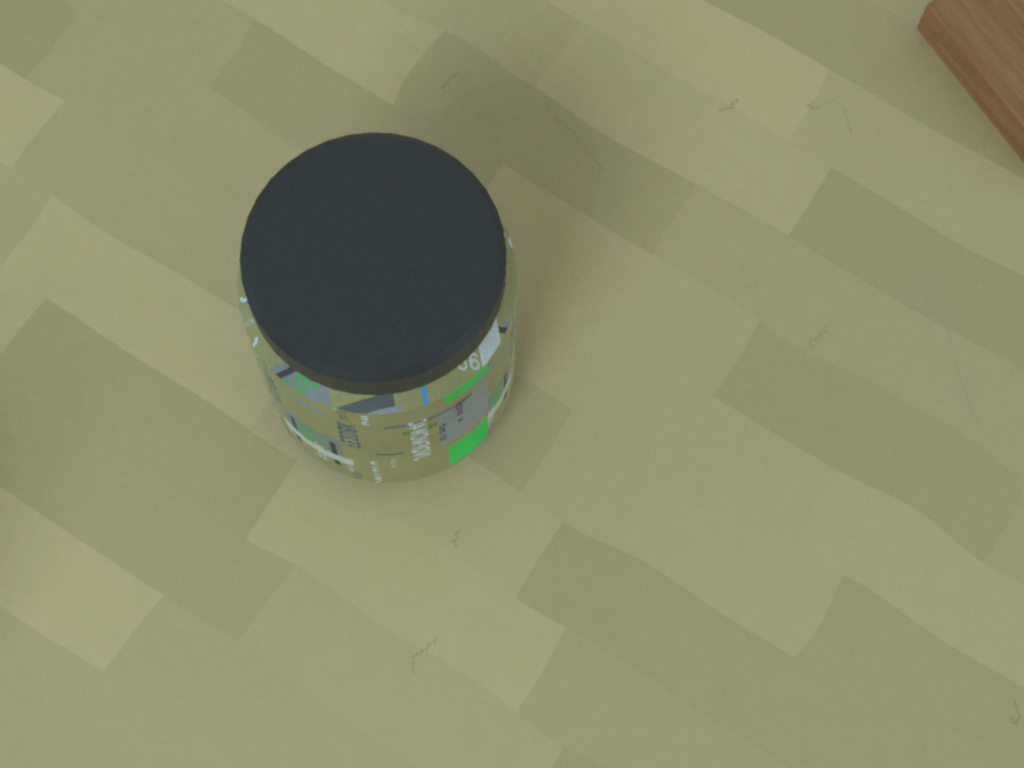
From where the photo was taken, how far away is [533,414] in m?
0.60

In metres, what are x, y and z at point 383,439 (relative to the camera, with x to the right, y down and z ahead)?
(-0.034, 0.015, 0.542)

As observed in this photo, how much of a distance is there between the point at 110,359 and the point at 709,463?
179mm

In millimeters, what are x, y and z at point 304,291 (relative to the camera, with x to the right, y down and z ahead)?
(-51, -23, 506)

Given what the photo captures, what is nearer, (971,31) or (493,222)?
(493,222)

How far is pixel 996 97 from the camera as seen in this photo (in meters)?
0.61

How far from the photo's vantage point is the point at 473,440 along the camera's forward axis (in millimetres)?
579

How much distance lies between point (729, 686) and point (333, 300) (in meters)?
0.17

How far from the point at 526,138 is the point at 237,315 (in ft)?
0.34

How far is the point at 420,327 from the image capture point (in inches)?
19.84

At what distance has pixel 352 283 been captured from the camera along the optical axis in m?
0.51

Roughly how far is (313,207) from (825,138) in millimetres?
187

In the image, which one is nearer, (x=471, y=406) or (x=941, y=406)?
(x=471, y=406)

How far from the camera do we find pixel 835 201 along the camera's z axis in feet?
2.04

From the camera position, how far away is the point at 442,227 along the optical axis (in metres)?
0.51

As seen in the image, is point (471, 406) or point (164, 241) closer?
point (471, 406)

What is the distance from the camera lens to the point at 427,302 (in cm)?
50.6
